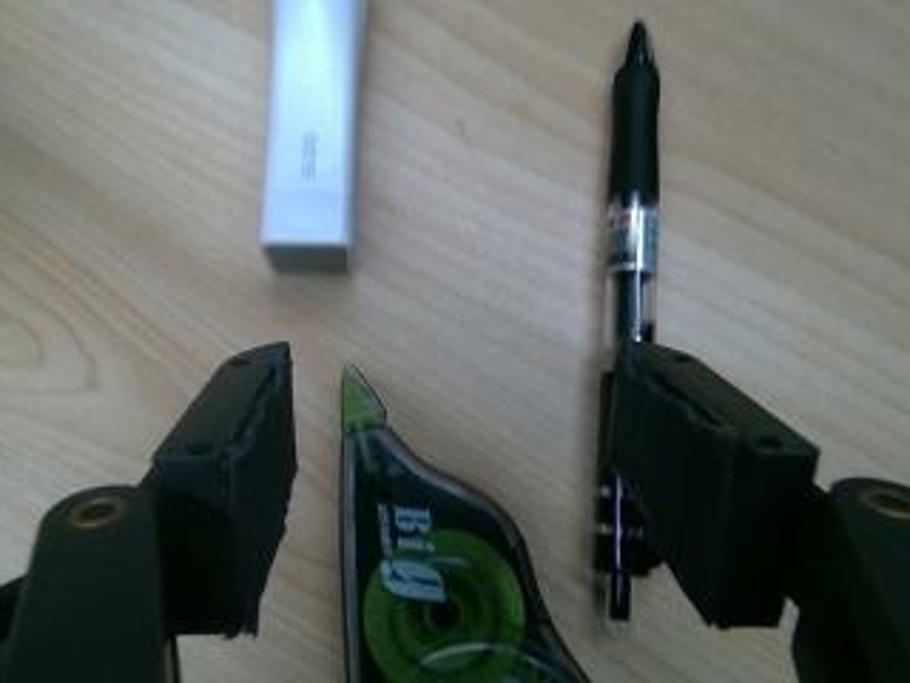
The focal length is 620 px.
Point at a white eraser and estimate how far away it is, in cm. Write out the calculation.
Location: (311, 129)
Endpoints: (268, 134), (356, 138)
Apparent size = sqrt((356 - 268)**2 + (138 - 134)**2) = 88 px
Actual size ~ 1.9 cm
Distance = focal length * actual size / apparent size = 620 * 1.9 / 88 = 13.4 cm
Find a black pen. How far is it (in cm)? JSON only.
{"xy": [629, 183], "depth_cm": 15.0}
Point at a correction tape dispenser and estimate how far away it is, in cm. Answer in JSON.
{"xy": [436, 584], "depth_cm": 11.6}
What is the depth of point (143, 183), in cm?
15.3
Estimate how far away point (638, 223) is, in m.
0.15
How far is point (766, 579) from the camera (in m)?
0.07
